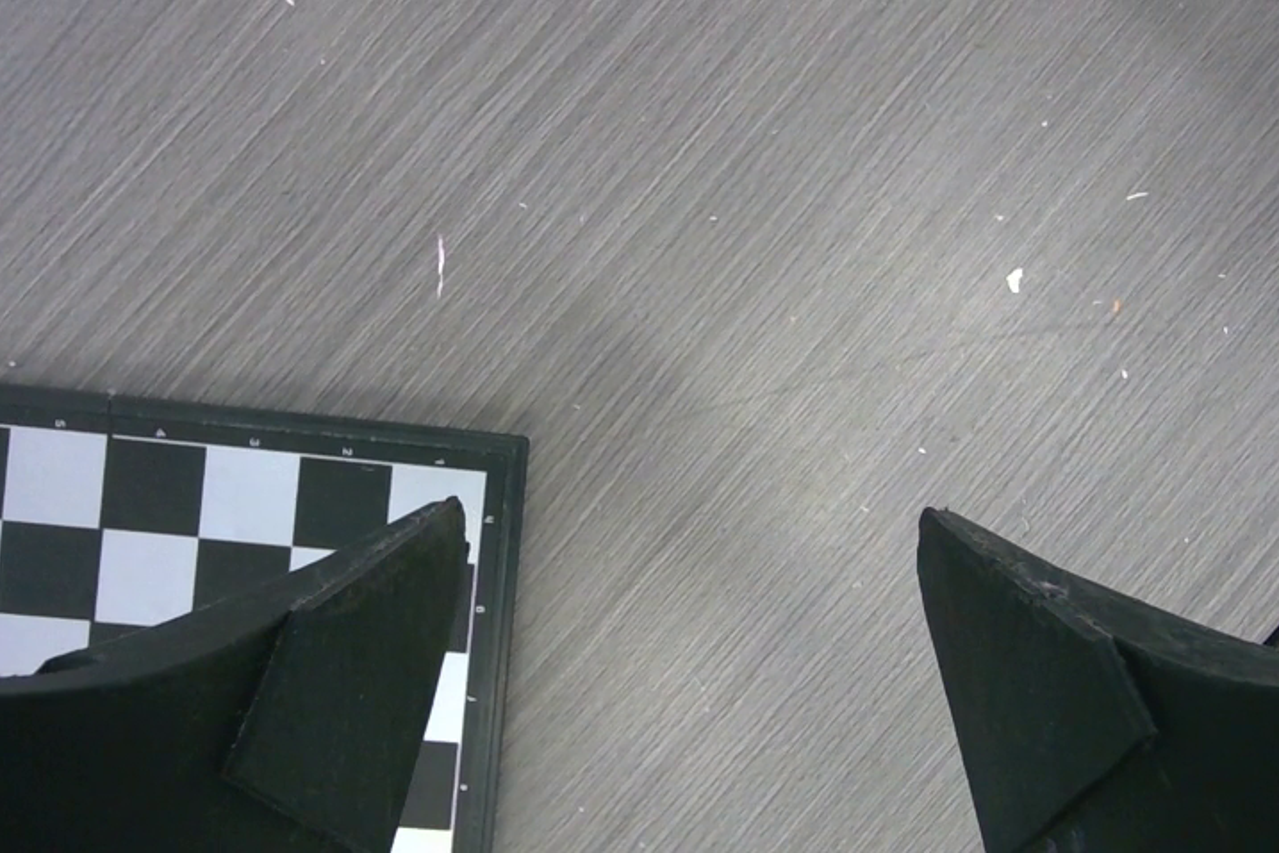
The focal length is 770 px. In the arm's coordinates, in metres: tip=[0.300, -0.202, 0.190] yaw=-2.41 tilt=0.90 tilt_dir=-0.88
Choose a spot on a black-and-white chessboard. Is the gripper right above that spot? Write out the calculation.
Black-and-white chessboard: pixel (132, 505)
Spot straight below the gripper: (678, 482)
Gap right in the picture: about -0.209 m
Gap up in the picture: about -0.007 m
Picture right, in the arm's axes = (cos(yaw), sin(yaw)) = (cos(-2.41), sin(-2.41)) = (-0.744, -0.668)
Picture up, in the arm's axes = (-sin(yaw), cos(yaw)) = (0.668, -0.744)
Move = gap right * picture right + gap up * picture up = -0.209 * (-0.744, -0.668) + (-0.007) * (0.668, -0.744) = (0.151, 0.145) m
Goal = tip + move = (0.300, -0.202) + (0.151, 0.145) = (0.451, -0.057) m
Distance to move = sqrt(0.151^2 + 0.145^2) = 0.209 m
Lined up (within 0.02 m)? 0.209 >= 0.02, so no
